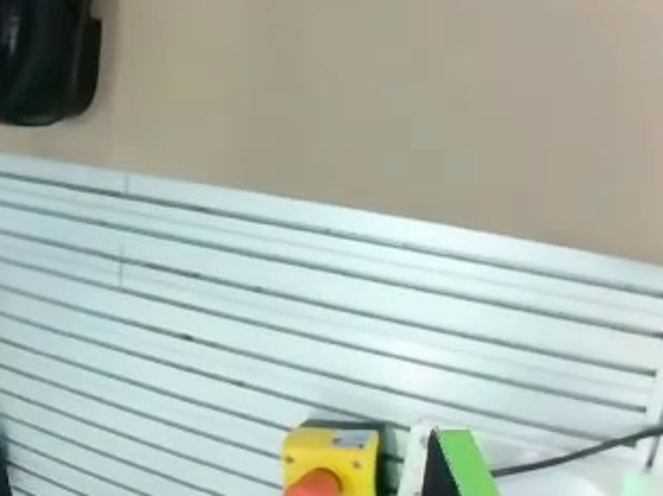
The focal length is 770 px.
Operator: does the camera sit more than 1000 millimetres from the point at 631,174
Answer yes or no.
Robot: no
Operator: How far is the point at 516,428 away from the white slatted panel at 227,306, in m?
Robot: 0.267 metres
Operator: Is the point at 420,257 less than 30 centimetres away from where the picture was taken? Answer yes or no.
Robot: no
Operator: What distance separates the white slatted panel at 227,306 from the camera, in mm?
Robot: 671 millimetres
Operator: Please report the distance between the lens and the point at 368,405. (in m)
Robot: 0.642 metres
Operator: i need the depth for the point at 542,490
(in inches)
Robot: 22.2 inches
